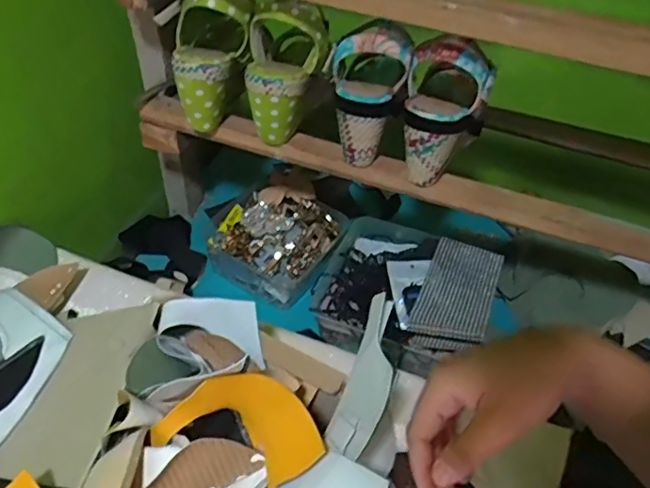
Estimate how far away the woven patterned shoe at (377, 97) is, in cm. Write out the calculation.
Opposite edges: (385, 19), (347, 163)
Physical size parallel to the image plane ≈ 15.1 cm
Apparent size = √((385 − 347)² + (163 − 19)²) = 149 px
Focal length ≈ 580 px
Distance = focal length × physical size ÷ apparent size = 580 × 15.1 ÷ 149 = 58.8 cm
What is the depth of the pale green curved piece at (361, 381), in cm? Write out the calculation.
Opposite edges: (391, 304), (339, 453)
Physical size parallel to the image plane ≈ 12.1 cm
Apparent size = √((391 − 339)² + (453 − 304)²) = 158 px
Distance = focal length × physical size ÷ apparent size = 580 × 12.1 ÷ 158 = 44.4 cm
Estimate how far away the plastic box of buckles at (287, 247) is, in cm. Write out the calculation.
Opposite edges: (215, 214), (318, 273)
Physical size parallel to the image plane ≈ 17.0 cm
Apparent size = √((318 − 215)² + (273 − 214)²) = 119 px
Distance = focal length × physical size ÷ apparent size = 580 × 17.0 ÷ 119 = 82.9 cm
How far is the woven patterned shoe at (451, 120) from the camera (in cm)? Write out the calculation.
Opposite edges: (462, 36), (421, 187)
Physical size parallel to the image plane ≈ 15.5 cm
Apparent size = √((462 − 421)² + (187 − 36)²) = 156 px
Distance = focal length × physical size ÷ apparent size = 580 × 15.5 ÷ 156 = 57.6 cm
